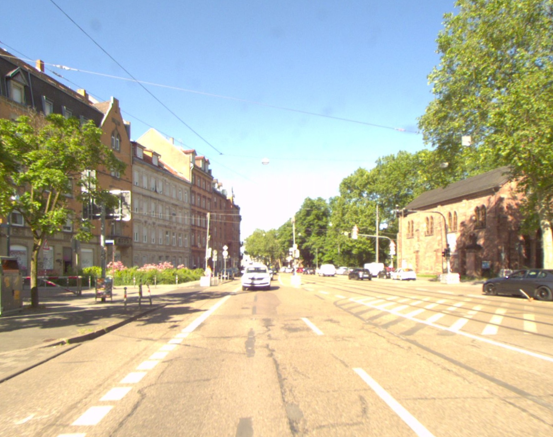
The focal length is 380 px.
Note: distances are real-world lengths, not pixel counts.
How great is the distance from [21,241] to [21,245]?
37 centimetres

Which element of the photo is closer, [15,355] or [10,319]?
[15,355]

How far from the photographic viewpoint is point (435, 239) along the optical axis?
1983 inches

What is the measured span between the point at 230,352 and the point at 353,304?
1040cm

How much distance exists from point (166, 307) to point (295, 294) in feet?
30.1

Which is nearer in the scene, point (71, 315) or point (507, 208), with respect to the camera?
point (71, 315)

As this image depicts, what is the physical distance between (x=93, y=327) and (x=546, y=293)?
18.5m

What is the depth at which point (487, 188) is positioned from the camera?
1683 inches

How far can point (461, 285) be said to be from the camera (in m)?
33.9

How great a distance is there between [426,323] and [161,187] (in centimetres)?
4645

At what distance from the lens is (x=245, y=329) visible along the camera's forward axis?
962 centimetres

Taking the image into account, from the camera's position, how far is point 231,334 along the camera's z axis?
9.14 meters

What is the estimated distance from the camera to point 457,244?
152ft

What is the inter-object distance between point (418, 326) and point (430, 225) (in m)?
44.3

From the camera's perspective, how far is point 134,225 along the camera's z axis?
148ft

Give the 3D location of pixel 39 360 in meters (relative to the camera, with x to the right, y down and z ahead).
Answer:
(-4.48, 2.66, 6.55)

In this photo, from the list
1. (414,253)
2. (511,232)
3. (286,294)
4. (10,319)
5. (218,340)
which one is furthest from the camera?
(414,253)

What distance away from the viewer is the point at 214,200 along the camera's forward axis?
70.1 meters

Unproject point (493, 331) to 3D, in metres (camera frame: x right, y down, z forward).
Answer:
(5.76, 3.04, 10.08)

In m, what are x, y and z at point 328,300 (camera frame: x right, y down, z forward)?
(2.56, 4.12, 18.63)

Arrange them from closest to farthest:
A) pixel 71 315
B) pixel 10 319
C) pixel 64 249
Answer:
pixel 10 319 → pixel 71 315 → pixel 64 249

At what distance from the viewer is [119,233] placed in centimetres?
4257

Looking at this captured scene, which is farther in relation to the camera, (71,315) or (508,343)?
(71,315)
